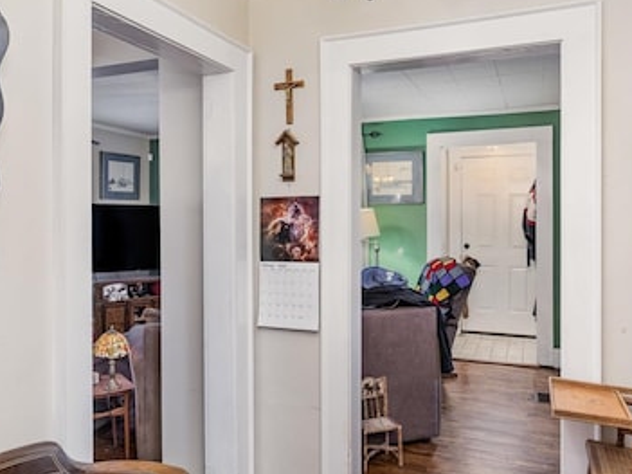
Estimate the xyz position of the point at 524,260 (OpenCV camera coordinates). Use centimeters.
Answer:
(234, 25, 608)

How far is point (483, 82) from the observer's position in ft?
14.5

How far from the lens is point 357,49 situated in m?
2.29

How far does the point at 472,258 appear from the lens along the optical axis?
6032mm

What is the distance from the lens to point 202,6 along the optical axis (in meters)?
2.14

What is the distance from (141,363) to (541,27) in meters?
2.56

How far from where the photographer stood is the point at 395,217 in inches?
245

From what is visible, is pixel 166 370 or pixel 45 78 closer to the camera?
pixel 45 78

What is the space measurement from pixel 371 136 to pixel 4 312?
5.14 m

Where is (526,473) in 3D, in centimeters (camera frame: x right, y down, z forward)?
(116, 129, 301)

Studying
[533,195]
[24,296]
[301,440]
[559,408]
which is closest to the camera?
[24,296]

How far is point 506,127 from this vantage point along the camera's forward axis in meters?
5.40

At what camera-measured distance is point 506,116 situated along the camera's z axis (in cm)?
541

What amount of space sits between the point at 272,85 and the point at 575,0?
49.1 inches

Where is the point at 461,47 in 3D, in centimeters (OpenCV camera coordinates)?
(58, -75, 213)

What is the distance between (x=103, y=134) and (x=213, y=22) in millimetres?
4476

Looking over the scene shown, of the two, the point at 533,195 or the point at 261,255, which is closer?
the point at 261,255

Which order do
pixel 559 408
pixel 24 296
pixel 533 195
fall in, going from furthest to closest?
pixel 533 195
pixel 559 408
pixel 24 296

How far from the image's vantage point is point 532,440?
3433 millimetres

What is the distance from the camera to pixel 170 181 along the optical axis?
2682 mm

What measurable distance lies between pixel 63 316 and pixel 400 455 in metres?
2.28

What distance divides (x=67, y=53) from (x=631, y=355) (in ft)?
6.92

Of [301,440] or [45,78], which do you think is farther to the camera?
[301,440]
